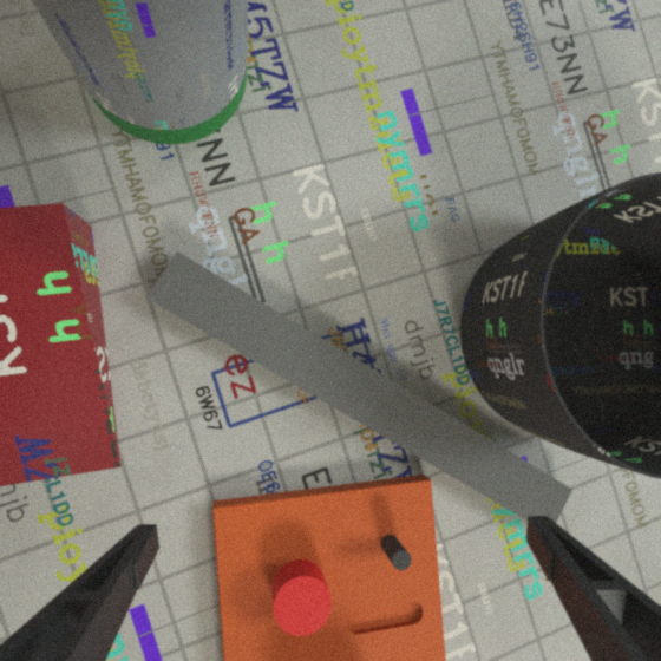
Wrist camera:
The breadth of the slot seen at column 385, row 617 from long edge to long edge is 1.0 centimeters.
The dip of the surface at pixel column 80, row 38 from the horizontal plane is 90 deg.
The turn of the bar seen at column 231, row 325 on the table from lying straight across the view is 31 deg.
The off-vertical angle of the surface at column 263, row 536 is 90 deg.
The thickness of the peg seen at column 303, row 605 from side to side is 2.2 centimeters.
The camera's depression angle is 80 deg.
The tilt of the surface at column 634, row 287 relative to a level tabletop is 0 deg.
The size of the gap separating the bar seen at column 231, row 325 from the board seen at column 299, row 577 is 0.6 centimeters.
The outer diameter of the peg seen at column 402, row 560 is 0.8 centimeters.
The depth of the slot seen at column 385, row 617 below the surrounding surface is 0.3 centimeters.
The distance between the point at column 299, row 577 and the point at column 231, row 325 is 10.1 centimeters.
